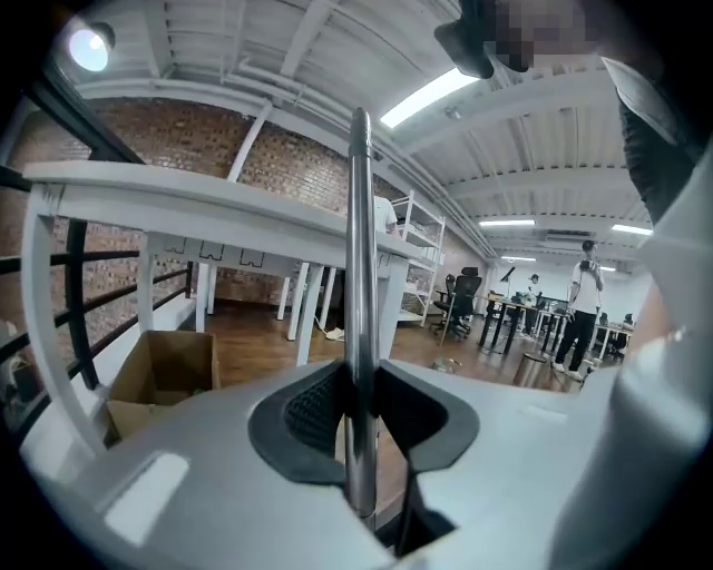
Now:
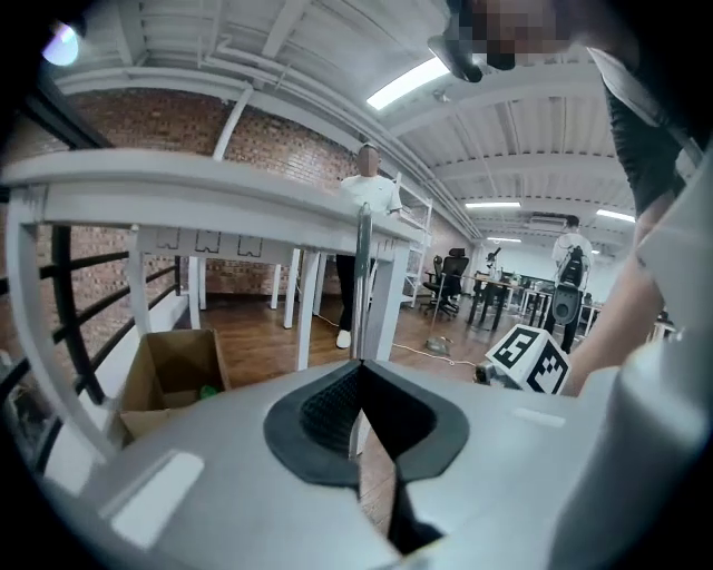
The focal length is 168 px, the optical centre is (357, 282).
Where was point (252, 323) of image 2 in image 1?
[256, 332]
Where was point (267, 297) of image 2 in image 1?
[275, 308]
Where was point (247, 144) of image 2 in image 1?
[265, 158]
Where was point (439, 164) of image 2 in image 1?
[453, 181]
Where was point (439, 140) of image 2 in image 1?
[452, 158]
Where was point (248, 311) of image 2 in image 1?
[255, 319]
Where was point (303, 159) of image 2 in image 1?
[318, 175]
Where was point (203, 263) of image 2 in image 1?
[214, 269]
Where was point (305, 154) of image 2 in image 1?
[321, 170]
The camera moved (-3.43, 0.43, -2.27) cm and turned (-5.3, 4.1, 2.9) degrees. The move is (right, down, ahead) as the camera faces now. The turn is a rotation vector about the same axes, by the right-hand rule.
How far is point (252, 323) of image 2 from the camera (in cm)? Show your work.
Same point in image 1: (256, 332)
Lens distortion: too large to triangulate
Depth ≈ 120.1 cm
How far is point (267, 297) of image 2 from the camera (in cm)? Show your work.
Same point in image 1: (275, 308)
Lens distortion: small
With the camera's turn undone = (275, 308) rotated by (5.3, -4.1, -2.9) degrees = (262, 297)
Parallax in x = 262 − 267 = -5 px, too small to triangulate
Depth ≈ 179.5 cm
